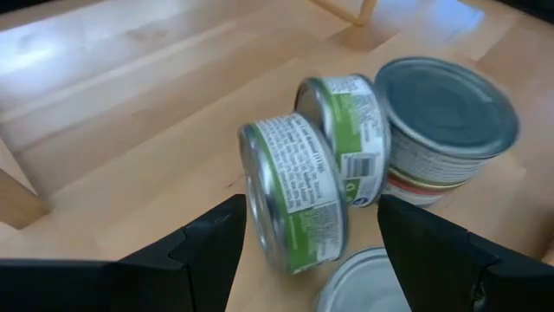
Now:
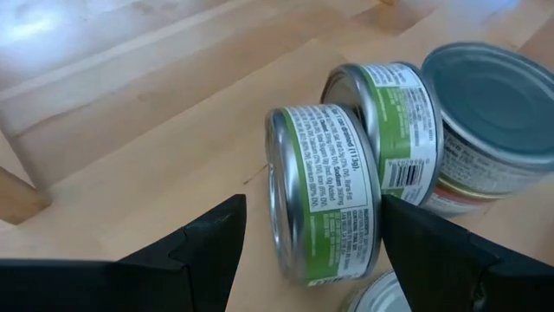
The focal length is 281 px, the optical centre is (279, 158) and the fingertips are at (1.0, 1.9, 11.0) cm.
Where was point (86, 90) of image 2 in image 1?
[85, 109]
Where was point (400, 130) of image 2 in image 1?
[352, 128]
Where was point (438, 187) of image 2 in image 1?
[395, 180]
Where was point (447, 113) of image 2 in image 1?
[396, 115]
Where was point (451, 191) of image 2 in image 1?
[409, 184]
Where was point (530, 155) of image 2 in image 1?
[471, 147]
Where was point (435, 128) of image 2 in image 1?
[382, 126]
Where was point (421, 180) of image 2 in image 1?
[374, 171]
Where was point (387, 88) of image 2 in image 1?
[341, 95]
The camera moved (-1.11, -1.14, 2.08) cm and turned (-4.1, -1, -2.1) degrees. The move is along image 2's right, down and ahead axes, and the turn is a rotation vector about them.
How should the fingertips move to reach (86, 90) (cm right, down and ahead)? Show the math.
In image 1: (85, 109)
Lens distortion: small
With the camera's turn undone = (85, 109) rotated by (4.1, 1, 2.1) degrees = (91, 82)
Disparity in y = 82 - 90 = -8 px, too small to triangulate
Estimated depth ≈ 20.4 cm
Right of the camera ≈ -14.2 cm
Down from the camera ≈ -5.0 cm
Offset = (right, down, depth) - fingertips = (-14.2, -5.0, 20.4) - (1.0, 1.9, 11.0) = (-15.2, -6.9, 9.4) cm
Between the fingers? no
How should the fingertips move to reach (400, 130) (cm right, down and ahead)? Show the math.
In image 1: (352, 128)
Lens distortion: small
With the camera's turn undone = (352, 128) rotated by (4.1, 1, 2.1) degrees = (359, 110)
Disparity in x = 359 - 400 = -41 px
Pixels from centre = 359 - 279 = 80 px
Depth = (focal length × move right - pixels from centre × move ahead) / disparity = (281 × (-1.11) - 80 × 2.08) / (-41) = (-311.91 - 166.4) / (-41) = -478.31 / (-41) = 11.7 cm
Right of the camera = (x - centre x) × depth / focal length = (400 - 279) × 11.7 / 281 = 5.0 cm
Down from the camera = (y - centre y) × depth / focal length = (130 - 158) × 11.7 / 281 = -1.2 cm
Offset = (right, down, depth) - fingertips = (5.0, -1.2, 11.7) - (1.0, 1.9, 11.0) = (4.0, -3.1, 0.7) cm
Between the fingers? no
